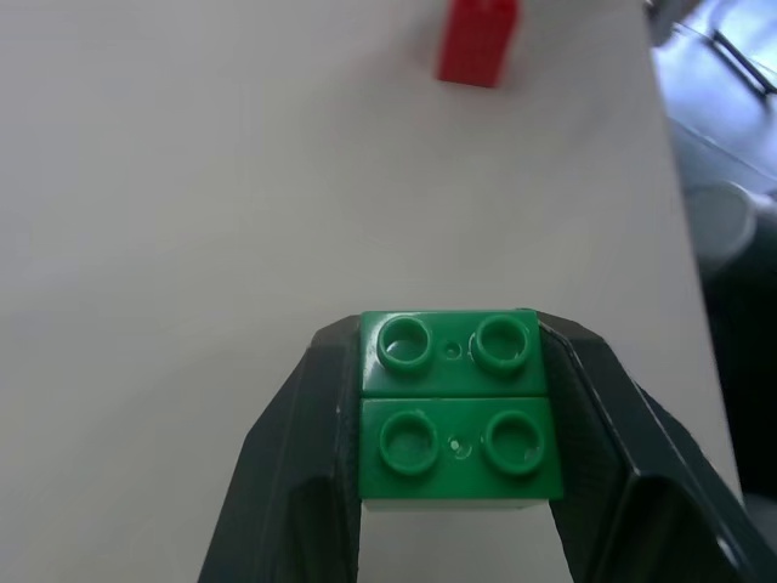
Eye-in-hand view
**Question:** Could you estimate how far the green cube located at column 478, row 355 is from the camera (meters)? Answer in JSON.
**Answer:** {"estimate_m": 0.081}

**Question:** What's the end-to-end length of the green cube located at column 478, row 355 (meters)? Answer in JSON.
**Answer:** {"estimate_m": 0.031}

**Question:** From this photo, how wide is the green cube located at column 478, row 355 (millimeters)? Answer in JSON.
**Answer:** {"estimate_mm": 15}

